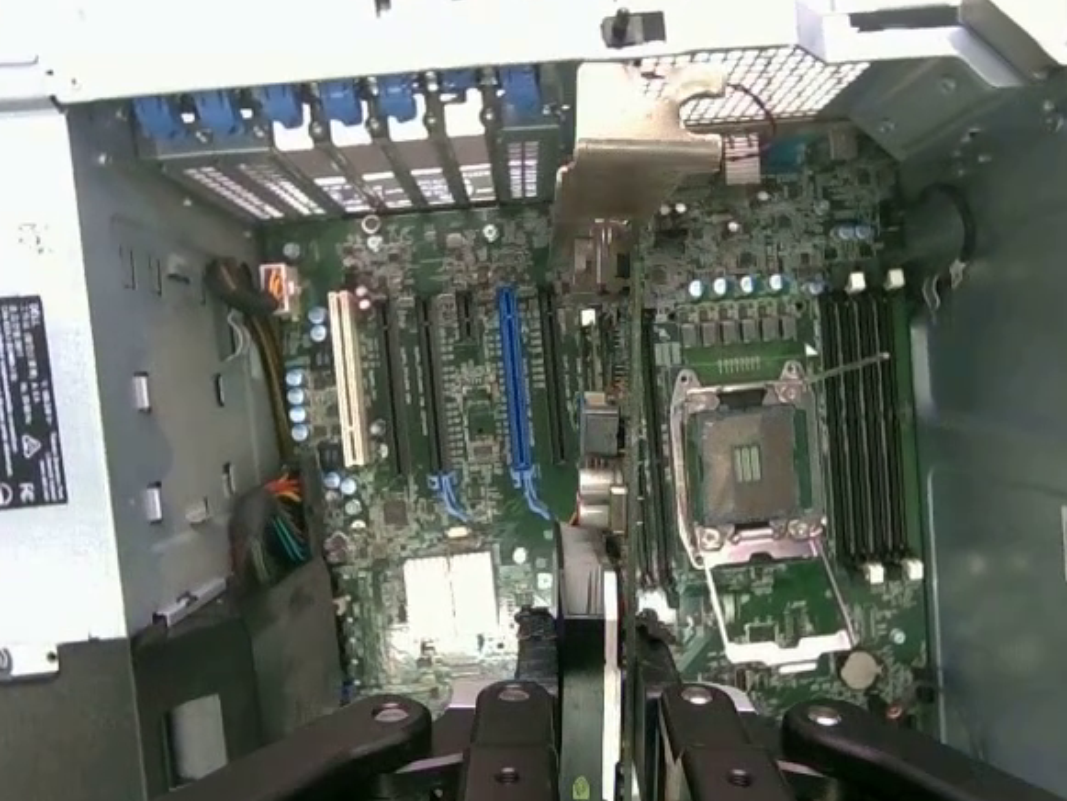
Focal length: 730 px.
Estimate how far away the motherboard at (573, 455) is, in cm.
37.4
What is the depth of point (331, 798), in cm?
8.7
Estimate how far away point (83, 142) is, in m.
0.223
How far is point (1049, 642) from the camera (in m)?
0.285
